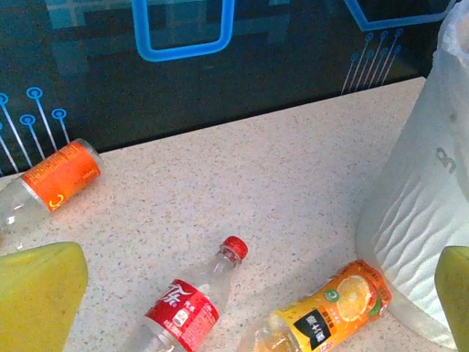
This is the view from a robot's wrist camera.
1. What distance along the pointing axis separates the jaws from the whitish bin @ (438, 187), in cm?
18.1 cm
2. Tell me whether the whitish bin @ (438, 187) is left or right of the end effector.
right
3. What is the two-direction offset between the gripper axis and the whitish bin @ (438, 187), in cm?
15.1 cm to the right; 10.6 cm down
